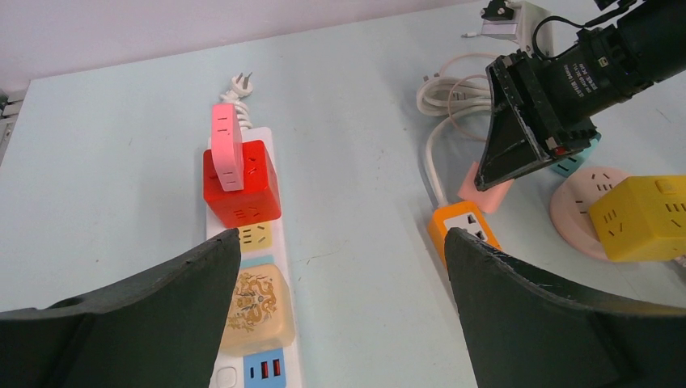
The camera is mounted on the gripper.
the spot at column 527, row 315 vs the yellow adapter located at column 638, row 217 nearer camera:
The spot at column 527, row 315.
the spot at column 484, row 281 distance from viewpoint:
10.5cm.
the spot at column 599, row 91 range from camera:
26.2cm.
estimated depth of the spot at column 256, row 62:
53.4cm.
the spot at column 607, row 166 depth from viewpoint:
37.9cm.
